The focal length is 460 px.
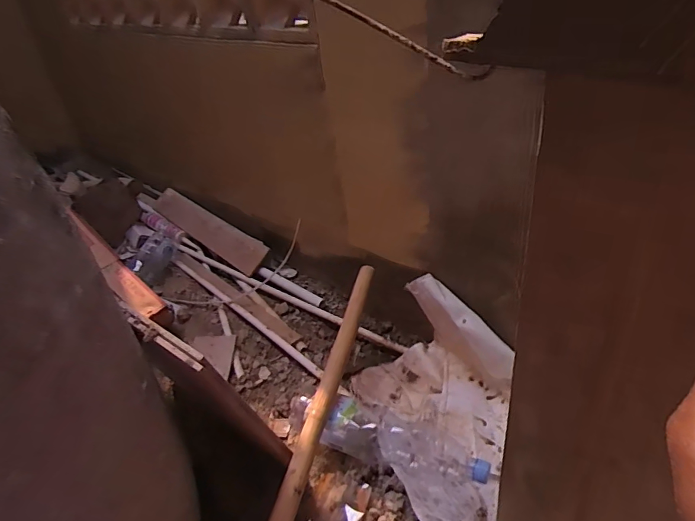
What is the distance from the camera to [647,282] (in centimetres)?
36.0

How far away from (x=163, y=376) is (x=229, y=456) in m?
0.238

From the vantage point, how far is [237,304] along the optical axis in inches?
44.46

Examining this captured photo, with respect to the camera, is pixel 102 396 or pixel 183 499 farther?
pixel 183 499

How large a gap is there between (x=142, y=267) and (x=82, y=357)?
929 mm

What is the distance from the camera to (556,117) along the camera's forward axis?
34.6cm

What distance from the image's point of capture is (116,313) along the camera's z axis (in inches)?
19.18

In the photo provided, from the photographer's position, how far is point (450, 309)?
83.2cm

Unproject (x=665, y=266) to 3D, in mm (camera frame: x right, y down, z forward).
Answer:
(240, 5, 349)

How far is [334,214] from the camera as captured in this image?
1.022m

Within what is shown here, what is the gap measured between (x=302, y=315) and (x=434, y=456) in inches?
18.37

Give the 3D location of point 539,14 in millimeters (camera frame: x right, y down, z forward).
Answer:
(129, -166, 311)

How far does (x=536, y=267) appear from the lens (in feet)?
1.364

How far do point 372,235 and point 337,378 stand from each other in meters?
0.373

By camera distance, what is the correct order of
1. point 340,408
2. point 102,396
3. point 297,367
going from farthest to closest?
point 297,367, point 340,408, point 102,396

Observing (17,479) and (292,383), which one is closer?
(17,479)

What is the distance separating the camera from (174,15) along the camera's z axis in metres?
1.113

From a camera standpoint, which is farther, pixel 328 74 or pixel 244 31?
pixel 244 31

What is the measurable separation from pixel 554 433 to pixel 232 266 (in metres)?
0.945

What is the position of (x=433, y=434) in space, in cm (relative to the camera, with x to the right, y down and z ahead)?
(14.6, 29.7, 78.7)

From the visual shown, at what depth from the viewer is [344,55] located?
0.867m

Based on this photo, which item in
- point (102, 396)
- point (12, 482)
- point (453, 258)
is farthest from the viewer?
point (453, 258)

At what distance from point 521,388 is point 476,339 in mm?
325
